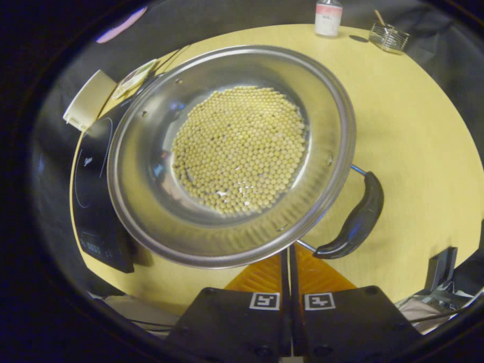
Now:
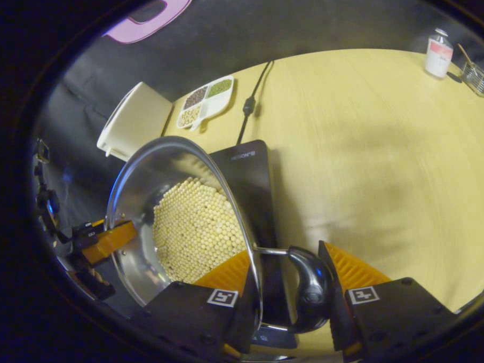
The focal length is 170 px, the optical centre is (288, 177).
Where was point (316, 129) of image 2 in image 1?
hidden
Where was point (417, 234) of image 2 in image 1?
[217, 152]
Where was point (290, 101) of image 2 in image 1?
hidden
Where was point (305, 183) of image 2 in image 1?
hidden
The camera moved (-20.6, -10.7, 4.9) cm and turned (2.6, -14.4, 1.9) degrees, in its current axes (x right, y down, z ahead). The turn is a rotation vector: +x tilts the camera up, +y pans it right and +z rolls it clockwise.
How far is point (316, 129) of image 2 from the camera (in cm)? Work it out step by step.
Same point in image 1: hidden, so can't triangulate
Depth by eye ≈ 25.4 cm
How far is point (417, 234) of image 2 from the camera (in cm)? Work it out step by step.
Same point in image 1: (217, 152)
Lens distortion: too large to triangulate
Depth by eye ≈ 16.5 cm
